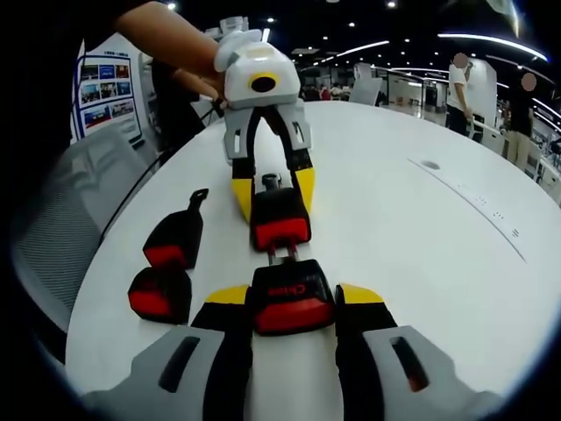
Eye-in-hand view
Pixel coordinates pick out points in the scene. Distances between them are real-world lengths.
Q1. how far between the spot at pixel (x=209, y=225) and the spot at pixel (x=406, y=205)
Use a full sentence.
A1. The segment joining the spot at pixel (x=209, y=225) and the spot at pixel (x=406, y=205) has a length of 24.8 cm.

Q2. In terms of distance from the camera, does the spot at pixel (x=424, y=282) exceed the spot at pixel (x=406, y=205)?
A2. No.

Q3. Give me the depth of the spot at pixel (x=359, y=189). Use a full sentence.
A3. The camera is separated from the spot at pixel (x=359, y=189) by 24.2 cm.

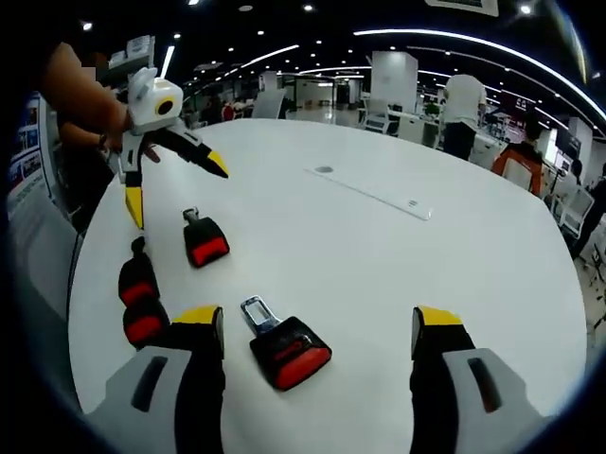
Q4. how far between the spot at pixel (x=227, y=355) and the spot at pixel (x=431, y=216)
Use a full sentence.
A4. The segment joining the spot at pixel (x=227, y=355) and the spot at pixel (x=431, y=216) has a length of 37.6 cm.

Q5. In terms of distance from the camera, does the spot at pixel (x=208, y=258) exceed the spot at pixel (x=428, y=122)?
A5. No.

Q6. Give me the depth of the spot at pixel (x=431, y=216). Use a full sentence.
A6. The camera is separated from the spot at pixel (x=431, y=216) by 32.5 cm.

